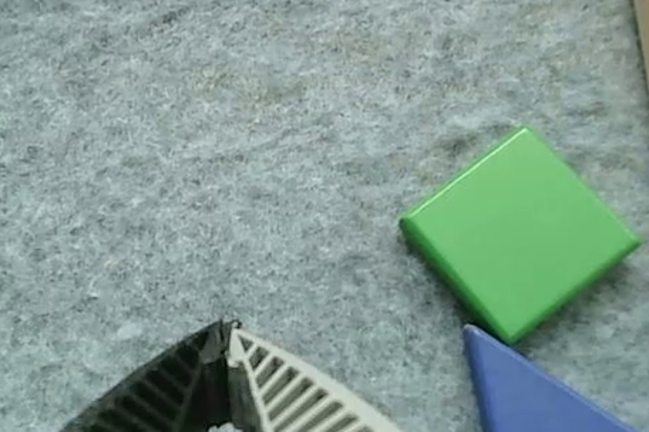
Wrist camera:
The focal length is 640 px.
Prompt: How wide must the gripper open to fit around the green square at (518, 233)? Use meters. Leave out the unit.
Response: 0.035

